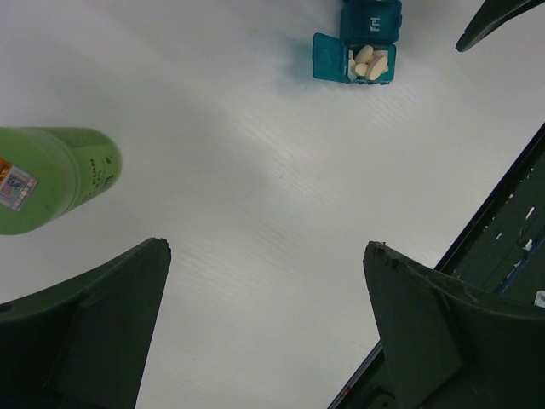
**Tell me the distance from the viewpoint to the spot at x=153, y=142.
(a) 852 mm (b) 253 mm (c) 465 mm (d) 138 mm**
b

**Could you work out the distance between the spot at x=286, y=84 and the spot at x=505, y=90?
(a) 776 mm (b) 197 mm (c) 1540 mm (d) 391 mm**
b

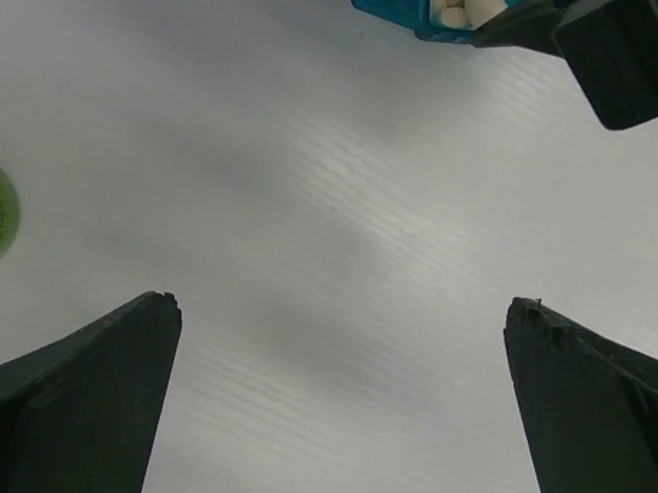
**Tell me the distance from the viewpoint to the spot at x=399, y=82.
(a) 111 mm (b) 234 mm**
b

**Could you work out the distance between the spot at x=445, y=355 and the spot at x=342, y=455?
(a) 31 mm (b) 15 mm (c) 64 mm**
c

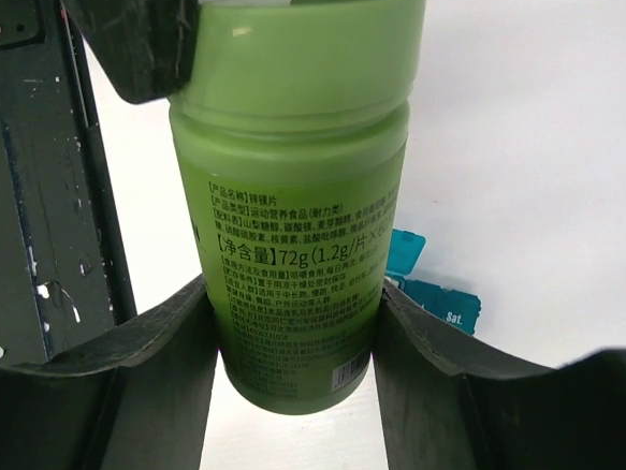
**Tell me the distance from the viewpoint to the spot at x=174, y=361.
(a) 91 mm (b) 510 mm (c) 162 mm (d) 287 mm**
a

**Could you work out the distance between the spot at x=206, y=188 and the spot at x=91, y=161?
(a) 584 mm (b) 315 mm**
b

